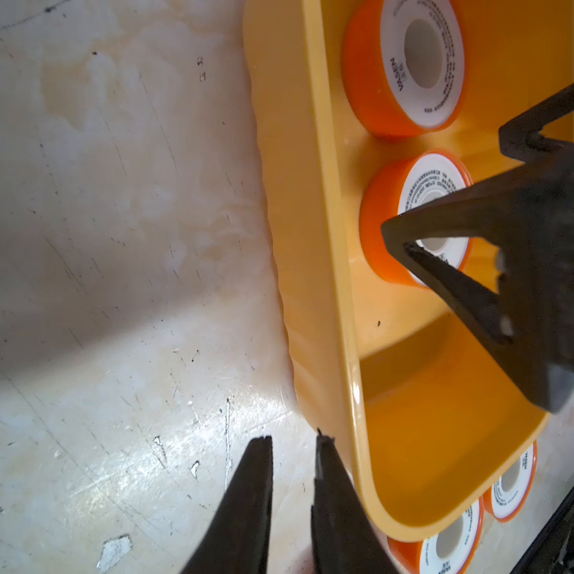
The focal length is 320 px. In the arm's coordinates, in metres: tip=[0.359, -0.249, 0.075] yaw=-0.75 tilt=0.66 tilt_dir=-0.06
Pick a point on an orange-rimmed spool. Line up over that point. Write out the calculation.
Orange-rimmed spool: pixel (402, 58)
Spot straight below the gripper: (219, 387)
Gap right in the image ~ 0.083 m
Gap up in the image ~ 0.144 m
Image right, in the arm's axes = (cos(yaw), sin(yaw)) = (cos(-0.75), sin(-0.75)) = (0.732, -0.682)
Image up, in the arm's axes = (-sin(yaw), cos(yaw)) = (0.682, 0.732)
Move = gap right * image right + gap up * image up = 0.083 * (0.732, -0.682) + 0.144 * (0.682, 0.732) = (0.159, 0.049) m
New position = tip + move = (0.359, -0.249) + (0.159, 0.049) = (0.518, -0.200) m
Length of the move = sqrt(0.159**2 + 0.049**2) = 0.166 m
Lined up already (within 0.02 m)? 0.166 >= 0.02, so no
